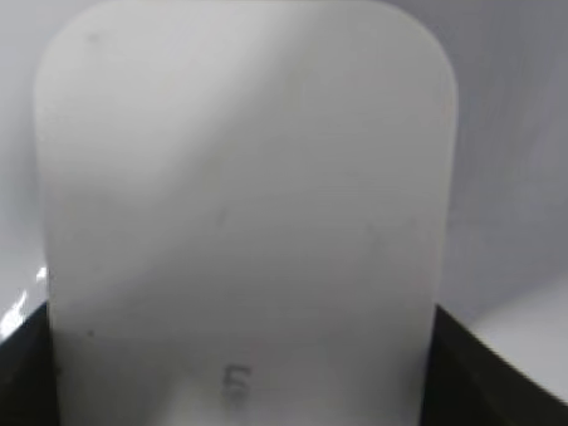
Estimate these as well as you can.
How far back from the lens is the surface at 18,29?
approximately 14.0cm

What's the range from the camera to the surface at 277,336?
approximately 9.6cm

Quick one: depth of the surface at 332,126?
approximately 8.9cm

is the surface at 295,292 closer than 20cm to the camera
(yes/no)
yes

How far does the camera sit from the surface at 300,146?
approximately 8.9cm

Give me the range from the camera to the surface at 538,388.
approximately 8.6cm

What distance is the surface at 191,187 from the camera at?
approximately 9.0cm

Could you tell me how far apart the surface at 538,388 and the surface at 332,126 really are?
approximately 4.5cm

